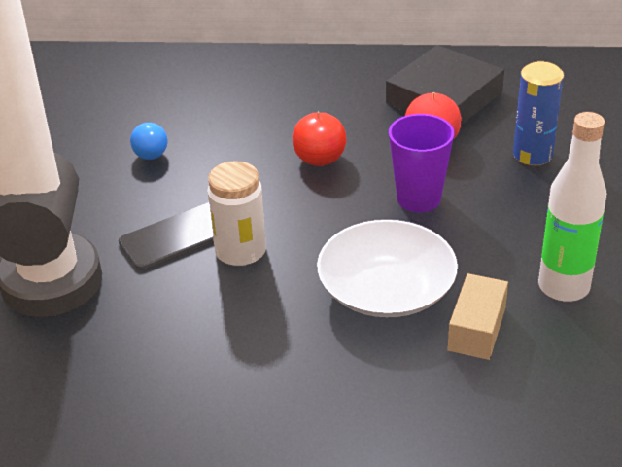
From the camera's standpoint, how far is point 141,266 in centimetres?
133.3

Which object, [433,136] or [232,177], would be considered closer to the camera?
[232,177]

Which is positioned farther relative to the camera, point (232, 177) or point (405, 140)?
point (405, 140)

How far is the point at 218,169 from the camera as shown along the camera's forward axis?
129.0 centimetres

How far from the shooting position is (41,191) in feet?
3.935

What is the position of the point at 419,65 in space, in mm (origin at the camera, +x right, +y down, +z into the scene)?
(158, -244, 1601)

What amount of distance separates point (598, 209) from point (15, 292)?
662mm

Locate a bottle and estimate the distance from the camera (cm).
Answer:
[574, 215], 119.0 cm

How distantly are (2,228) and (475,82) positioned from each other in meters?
0.707

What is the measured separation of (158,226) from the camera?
4.555 feet

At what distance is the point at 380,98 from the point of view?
1609 mm

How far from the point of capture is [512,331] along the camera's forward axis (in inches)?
48.68

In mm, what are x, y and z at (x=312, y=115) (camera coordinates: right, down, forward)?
(2, -157, 1465)

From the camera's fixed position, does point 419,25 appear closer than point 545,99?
No

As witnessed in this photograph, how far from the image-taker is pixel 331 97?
5.301 feet

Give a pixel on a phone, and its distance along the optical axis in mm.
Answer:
(168,237), 1370 mm

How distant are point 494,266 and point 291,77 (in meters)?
0.505

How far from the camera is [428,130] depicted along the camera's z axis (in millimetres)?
1397

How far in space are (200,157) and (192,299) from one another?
28.5cm
